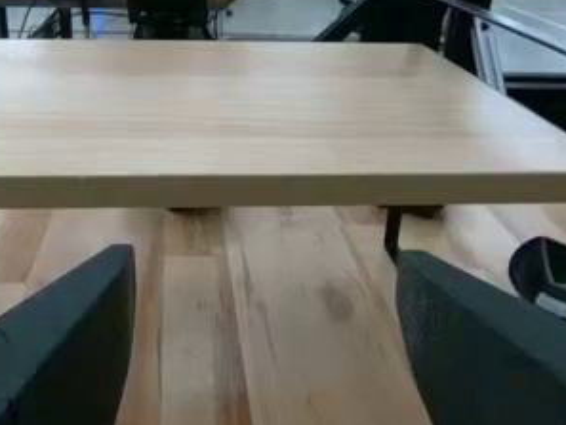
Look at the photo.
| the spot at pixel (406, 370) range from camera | 36.5 cm |
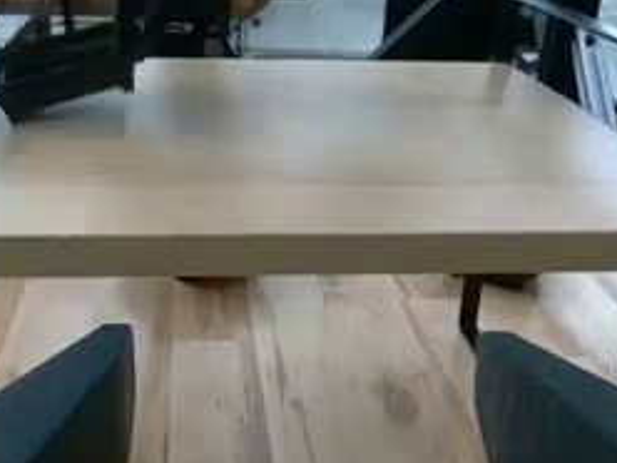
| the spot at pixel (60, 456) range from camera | 7.1 cm |
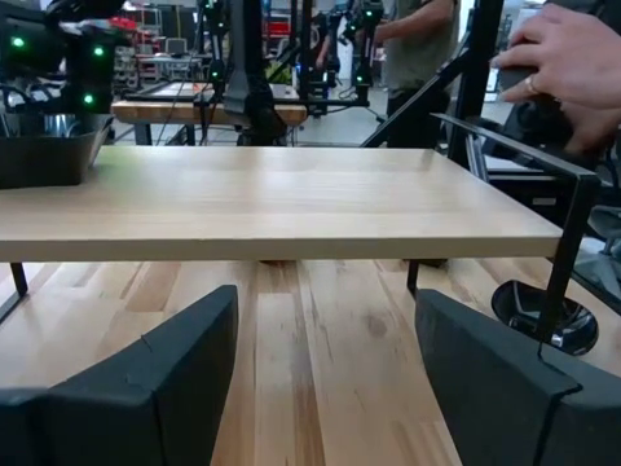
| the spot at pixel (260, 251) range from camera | 22.2 cm |
